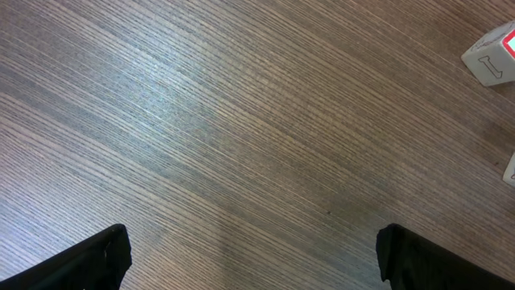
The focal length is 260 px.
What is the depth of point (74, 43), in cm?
18.6
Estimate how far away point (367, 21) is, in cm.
19.4
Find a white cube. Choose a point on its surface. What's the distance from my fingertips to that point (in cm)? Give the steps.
Where the fingertips would meet: at (256, 238), depth ≈ 9.5 cm
White cube: at (491, 58), depth ≈ 17.5 cm
Forward = object depth - fingertip depth = 17.5 - 9.5 = 8.0 cm
Right of the fingertips ≈ 15.8 cm
Down from the fingertips ≈ -9.3 cm
Distance = sqrt(forward^2 + right^2 + down^2) = sqrt(8.0^2 + 15.8^2 + (-9.3)^2) = 20.0 cm
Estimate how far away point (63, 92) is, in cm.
18.5
